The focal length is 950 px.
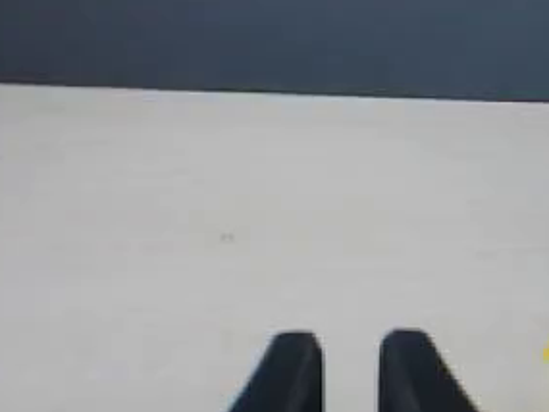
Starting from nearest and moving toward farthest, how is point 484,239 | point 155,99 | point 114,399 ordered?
point 114,399
point 484,239
point 155,99

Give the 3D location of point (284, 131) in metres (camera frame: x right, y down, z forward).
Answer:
(0.007, -0.051, 0.649)

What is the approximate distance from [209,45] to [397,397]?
899 mm

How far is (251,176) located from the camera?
0.59m

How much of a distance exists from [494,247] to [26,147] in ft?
0.99

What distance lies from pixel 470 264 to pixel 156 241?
171 mm

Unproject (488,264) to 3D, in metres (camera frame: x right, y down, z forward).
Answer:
(0.116, 0.032, 0.509)

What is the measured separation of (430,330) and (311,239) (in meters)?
0.10

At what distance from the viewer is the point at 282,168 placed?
60.2cm

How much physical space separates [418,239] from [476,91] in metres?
0.49

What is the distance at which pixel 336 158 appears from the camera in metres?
0.61

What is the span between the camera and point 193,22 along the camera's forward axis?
963 millimetres

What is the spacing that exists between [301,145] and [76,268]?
7.45 inches

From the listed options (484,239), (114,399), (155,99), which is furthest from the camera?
(155,99)

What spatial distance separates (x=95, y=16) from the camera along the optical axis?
37.94 inches

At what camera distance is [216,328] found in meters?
0.46

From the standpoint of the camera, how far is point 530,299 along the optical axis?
0.48 meters

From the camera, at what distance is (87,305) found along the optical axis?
18.65 inches

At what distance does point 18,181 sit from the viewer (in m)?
0.58

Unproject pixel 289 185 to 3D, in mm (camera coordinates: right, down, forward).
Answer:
(10, -12, 582)

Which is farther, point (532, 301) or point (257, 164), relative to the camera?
point (257, 164)

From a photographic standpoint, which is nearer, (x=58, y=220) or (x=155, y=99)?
(x=58, y=220)
